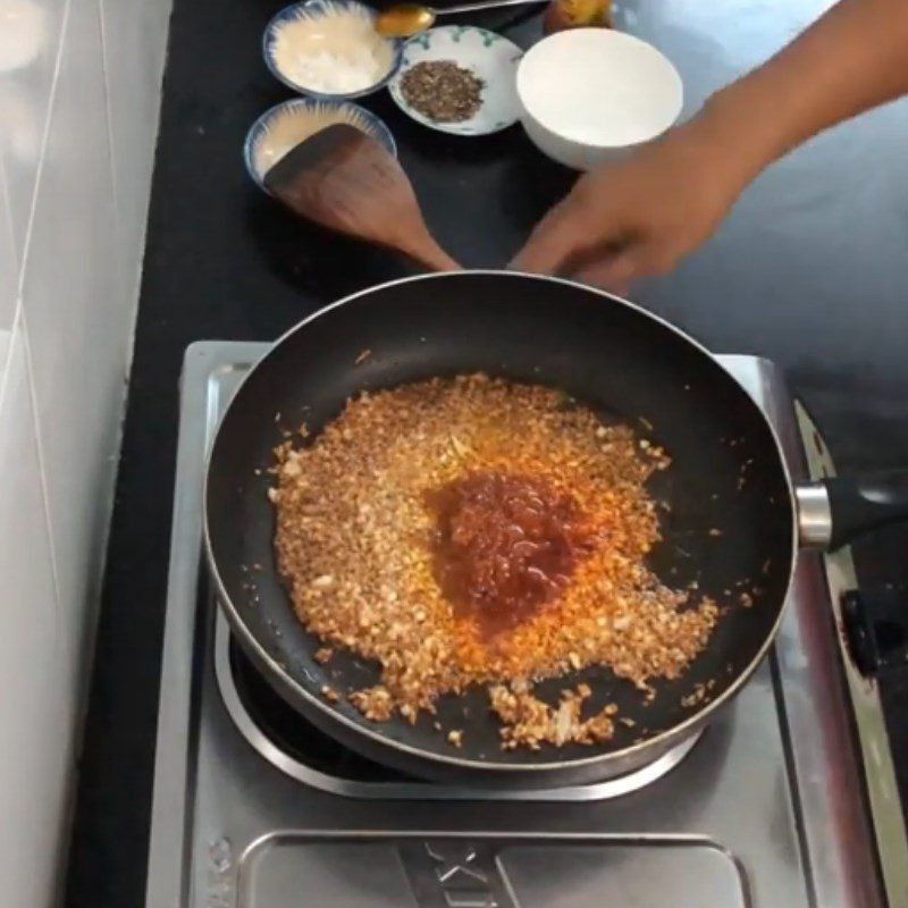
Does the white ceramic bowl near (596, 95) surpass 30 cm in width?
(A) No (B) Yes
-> A
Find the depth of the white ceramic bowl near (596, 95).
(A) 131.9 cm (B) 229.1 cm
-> A
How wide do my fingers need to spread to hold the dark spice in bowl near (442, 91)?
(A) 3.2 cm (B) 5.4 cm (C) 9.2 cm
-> B
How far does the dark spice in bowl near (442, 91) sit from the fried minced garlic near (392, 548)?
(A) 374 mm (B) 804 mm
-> A
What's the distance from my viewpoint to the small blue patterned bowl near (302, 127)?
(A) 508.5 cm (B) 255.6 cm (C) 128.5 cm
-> C
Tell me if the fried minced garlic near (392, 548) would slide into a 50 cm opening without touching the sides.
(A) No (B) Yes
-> B
